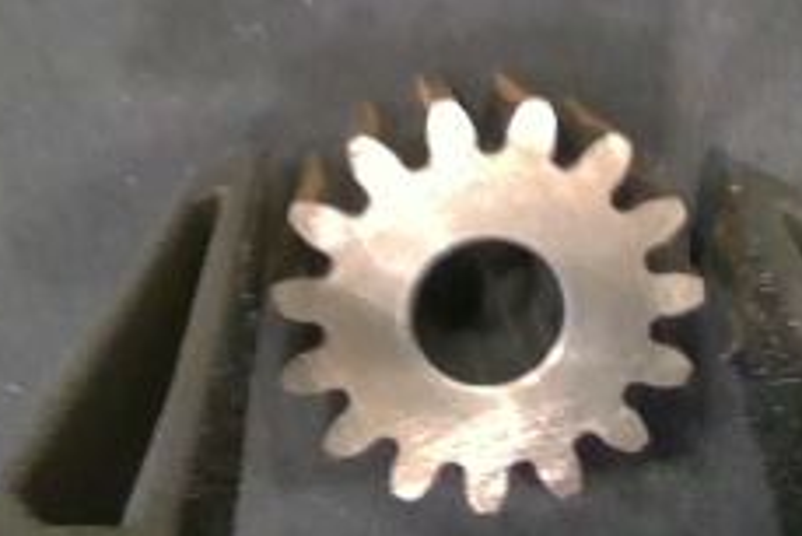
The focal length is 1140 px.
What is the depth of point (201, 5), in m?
0.128
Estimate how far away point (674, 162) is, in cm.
13.5
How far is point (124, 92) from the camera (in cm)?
13.0
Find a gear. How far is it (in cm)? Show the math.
Location: (509, 208)
Endpoints: (458, 465), (525, 96)
Size in the image = √((525 - 458)² + (465 - 96)²) = 375 px
Physical size ≈ 3.8 cm
Depth = focal length × physical size / size in the image = 1140 × 3.8 / 375 = 11.6 cm
